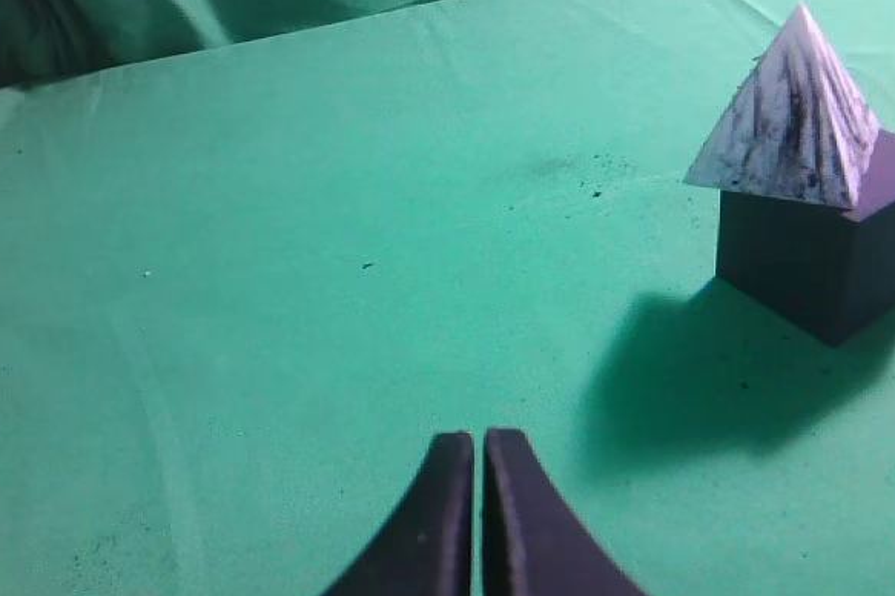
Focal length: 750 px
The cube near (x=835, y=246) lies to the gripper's right.
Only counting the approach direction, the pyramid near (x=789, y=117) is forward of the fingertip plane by 18 centimetres.
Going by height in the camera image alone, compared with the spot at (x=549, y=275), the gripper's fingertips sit lower.
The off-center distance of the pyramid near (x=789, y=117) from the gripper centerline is 12 centimetres right.
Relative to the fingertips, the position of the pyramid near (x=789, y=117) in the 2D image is higher.
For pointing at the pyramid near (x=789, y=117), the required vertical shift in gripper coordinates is up.
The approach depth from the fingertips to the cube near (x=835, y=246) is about 16 centimetres.
